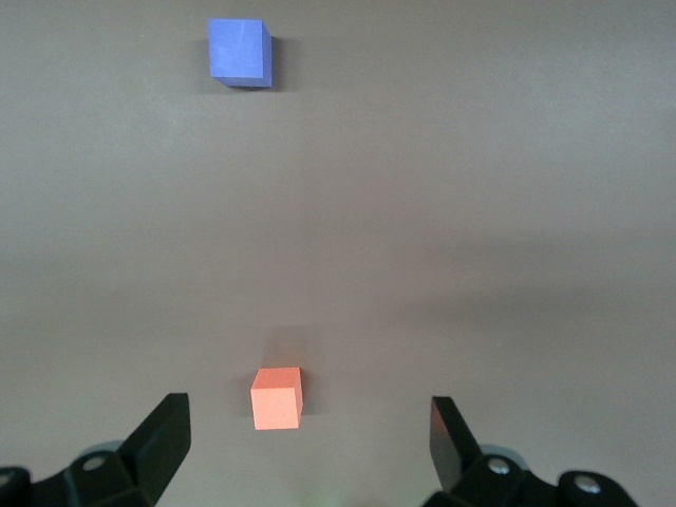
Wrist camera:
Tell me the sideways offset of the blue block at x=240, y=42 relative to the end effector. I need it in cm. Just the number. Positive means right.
-9.8
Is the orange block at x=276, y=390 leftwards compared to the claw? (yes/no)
yes
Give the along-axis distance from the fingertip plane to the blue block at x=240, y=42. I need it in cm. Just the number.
32.3
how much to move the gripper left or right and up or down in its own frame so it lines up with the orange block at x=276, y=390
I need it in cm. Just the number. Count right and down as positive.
(-7.3, 16.7)
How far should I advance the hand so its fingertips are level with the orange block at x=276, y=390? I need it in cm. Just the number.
37.1
